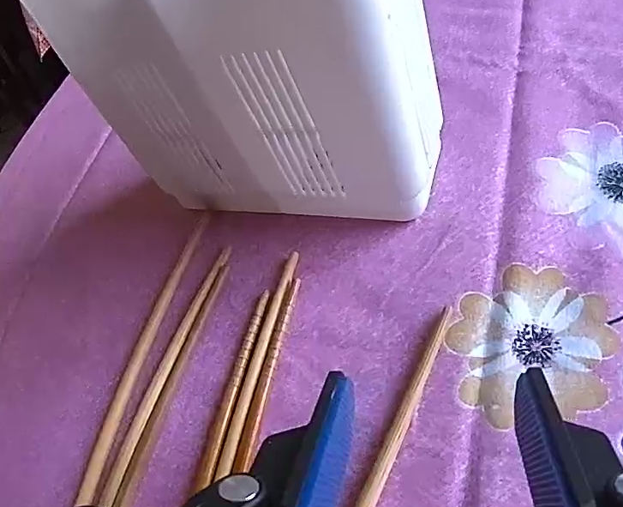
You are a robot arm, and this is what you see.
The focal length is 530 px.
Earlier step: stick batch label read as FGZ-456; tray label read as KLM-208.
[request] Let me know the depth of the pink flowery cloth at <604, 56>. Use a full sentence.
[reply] In camera coordinates, the pink flowery cloth at <604, 56> has a depth of 23.9 cm.
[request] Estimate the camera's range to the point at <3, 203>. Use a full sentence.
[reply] The point at <3, 203> sits 35.7 cm from the camera.
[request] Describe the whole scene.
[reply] A purple cloth with pale flowers covers the surface, and a white plastic object with slotted vents stands at the top. Thin wooden sticks lie in groups on the left, with another one on its own nearer the middle. Two dark gripper fingers with blue ridged pads reach in from the bottom.
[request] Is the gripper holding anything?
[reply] The gripper's jaws are open and it doesn't appear to be holding anything.
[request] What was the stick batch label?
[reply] FGZ-456
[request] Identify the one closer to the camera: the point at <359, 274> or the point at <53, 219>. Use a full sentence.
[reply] Between the point at <359, 274> and the point at <53, 219>, the one more in the foreground is the point at <359, 274>.
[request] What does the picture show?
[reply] A gripper is over a purple flowered cloth with several thin wooden sticks and a white vented plastic object on it.
